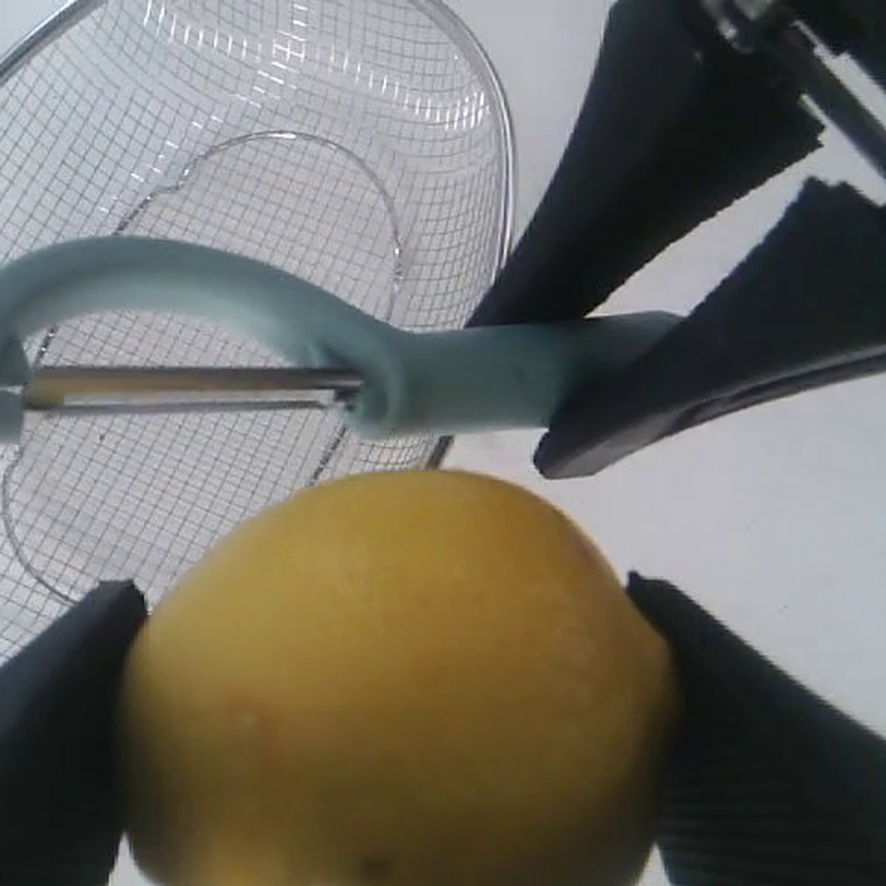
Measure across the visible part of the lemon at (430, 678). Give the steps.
Real span ≈ 5.9 cm
Edge pixels: (124, 678), (672, 678)
Span in pixels = 672 - 124 = 548 px
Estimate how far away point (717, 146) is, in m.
0.152
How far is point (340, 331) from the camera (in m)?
0.144
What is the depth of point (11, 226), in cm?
36.0
